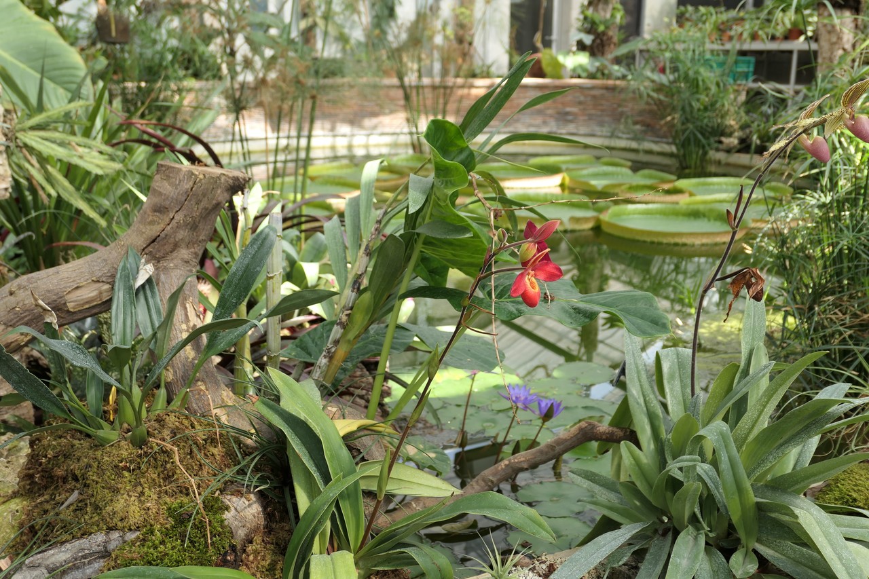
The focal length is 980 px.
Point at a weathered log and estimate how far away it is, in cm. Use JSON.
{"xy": [521, 464], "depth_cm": 147.9}
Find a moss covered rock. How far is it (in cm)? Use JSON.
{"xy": [142, 495], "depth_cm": 129.4}
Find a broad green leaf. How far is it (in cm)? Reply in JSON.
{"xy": [461, 508], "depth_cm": 129.2}
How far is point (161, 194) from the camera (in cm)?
151.8
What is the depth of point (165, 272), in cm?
153.4
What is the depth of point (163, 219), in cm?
152.3
